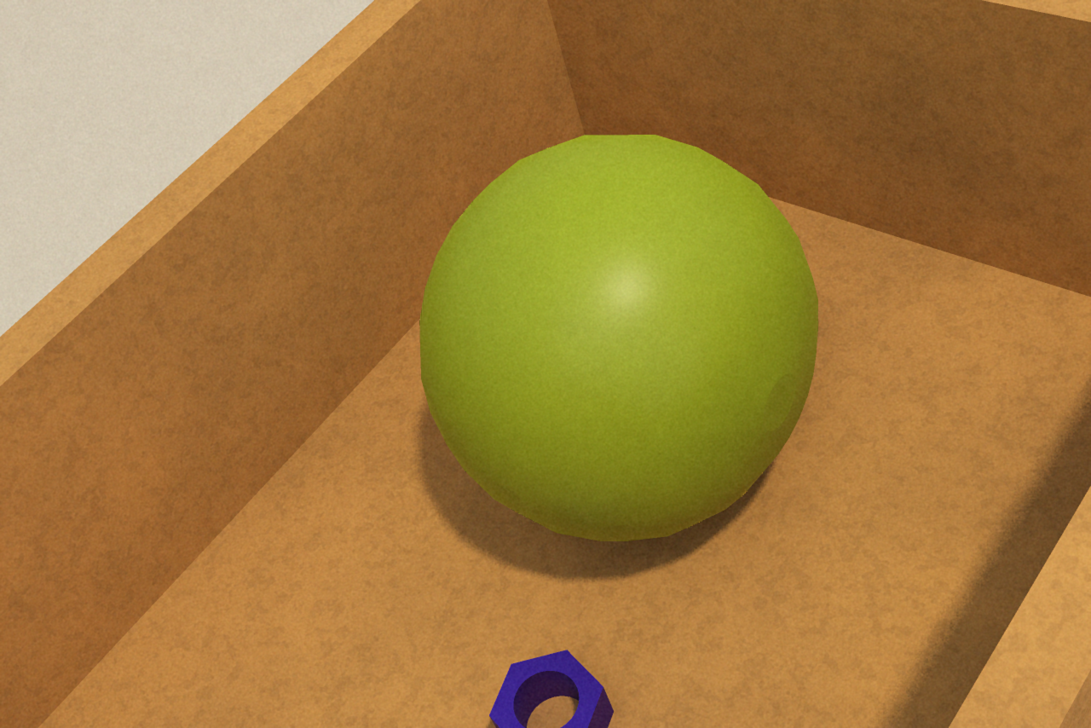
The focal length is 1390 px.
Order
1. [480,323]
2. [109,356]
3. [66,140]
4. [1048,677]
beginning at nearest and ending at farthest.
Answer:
[1048,677] → [480,323] → [109,356] → [66,140]

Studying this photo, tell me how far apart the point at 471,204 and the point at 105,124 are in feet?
0.741

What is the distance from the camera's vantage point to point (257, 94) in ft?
1.439

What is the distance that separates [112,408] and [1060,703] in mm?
190

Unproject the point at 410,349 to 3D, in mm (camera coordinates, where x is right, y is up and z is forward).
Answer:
(-33, 4, 344)

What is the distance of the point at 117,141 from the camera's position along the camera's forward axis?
0.440 metres

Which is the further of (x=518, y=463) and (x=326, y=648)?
(x=326, y=648)

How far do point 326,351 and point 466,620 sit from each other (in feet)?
0.252

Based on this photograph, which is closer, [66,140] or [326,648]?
[326,648]

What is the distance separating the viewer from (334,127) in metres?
0.305

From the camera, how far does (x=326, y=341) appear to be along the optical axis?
0.326 metres

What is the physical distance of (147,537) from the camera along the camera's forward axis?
0.302 m

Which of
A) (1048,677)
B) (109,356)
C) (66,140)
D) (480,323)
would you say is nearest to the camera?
(1048,677)

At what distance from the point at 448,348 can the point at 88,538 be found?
94 mm

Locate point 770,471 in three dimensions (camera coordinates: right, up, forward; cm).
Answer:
(4.7, -2.3, 29.4)

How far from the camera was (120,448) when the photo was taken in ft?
0.944

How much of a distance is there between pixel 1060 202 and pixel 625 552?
0.382 feet

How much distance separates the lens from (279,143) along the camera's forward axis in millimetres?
294

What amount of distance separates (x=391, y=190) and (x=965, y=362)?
0.444ft

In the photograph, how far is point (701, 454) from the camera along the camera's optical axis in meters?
0.246

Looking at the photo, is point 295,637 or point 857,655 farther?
point 295,637

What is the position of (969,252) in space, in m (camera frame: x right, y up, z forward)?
(0.097, 0.025, 0.318)

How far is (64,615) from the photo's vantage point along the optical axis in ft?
0.955
